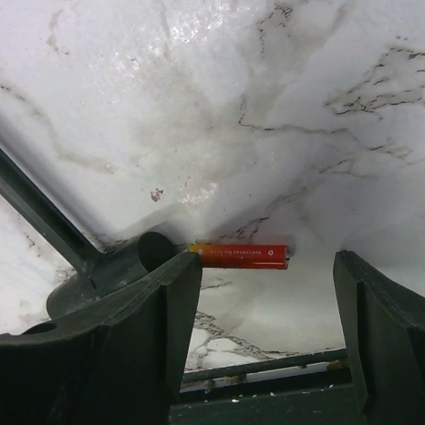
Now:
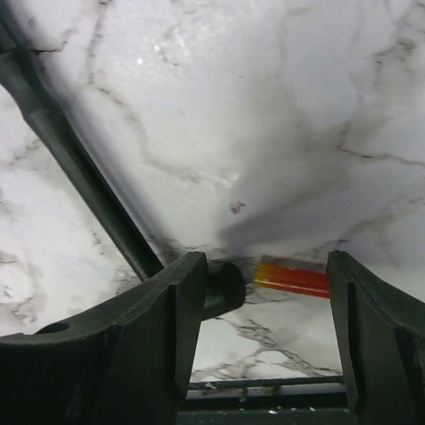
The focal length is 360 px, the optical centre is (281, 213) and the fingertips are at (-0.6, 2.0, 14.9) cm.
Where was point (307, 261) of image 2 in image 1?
[234, 243]
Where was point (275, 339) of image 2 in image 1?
[221, 326]
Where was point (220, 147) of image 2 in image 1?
[126, 134]
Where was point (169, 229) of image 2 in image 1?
[96, 224]
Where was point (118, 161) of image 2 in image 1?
[34, 159]
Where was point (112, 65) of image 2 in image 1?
[6, 60]
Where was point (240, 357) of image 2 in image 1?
[192, 347]
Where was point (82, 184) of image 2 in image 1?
[6, 189]
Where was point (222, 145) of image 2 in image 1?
[128, 132]
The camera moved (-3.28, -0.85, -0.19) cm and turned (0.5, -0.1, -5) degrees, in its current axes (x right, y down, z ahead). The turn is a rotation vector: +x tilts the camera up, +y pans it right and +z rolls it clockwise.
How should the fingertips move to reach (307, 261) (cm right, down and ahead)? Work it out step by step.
Match in image 1: (234, 243)
Lens distortion: small
Corrected for the turn = (234, 243) rotated by (-0.5, 0.1, 5) degrees = (232, 242)
Parallax in x = 232 - 307 = -75 px
Pixels from centre = 232 - 281 = -49 px
Depth = (focal length * move right - pixels from centre * move ahead) / parallax = (360 * (-3.28) - (-49) * (-0.19)) / (-75) = (-1180.8 - 9.31) / (-75) = -1190.11 / (-75) = 15.9 cm
Right of the camera = (x - centre x) * depth / focal length = (307 - 281) * 15.9 / 360 = 1.1 cm
Down from the camera = (y - centre y) * depth / focal length = (261 - 213) * 15.9 / 360 = 2.1 cm
From the fingertips = (right, down, depth) - fingertips = (1.1, 2.1, 15.9) - (-0.6, 2.0, 14.9) = (1.7, 0.1, 1.0) cm
Between the fingers? yes
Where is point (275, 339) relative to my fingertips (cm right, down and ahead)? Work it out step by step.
Match in image 1: (221, 326)
Lens distortion: small
Corrected for the turn = (221, 326) rotated by (-0.5, 0.1, 5) degrees = (212, 324)
Parallax in x = 212 - 275 = -63 px
Pixels from centre = 212 - 281 = -69 px
Depth = (focal length * move right - pixels from centre * move ahead) / parallax = (360 * (-3.28) - (-69) * (-0.19)) / (-63) = (-1180.8 - 13.11) / (-63) = -1193.91 / (-63) = 19.0 cm
Right of the camera = (x - centre x) * depth / focal length = (275 - 281) * 19.0 / 360 = -0.3 cm
Down from the camera = (y - centre y) * depth / focal length = (339 - 213) * 19.0 / 360 = 6.7 cm
From the fingertips = (right, down, depth) - fingertips = (-0.3, 6.7, 19.0) - (-0.6, 2.0, 14.9) = (0.3, 4.7, 4.1) cm
Between the fingers? no
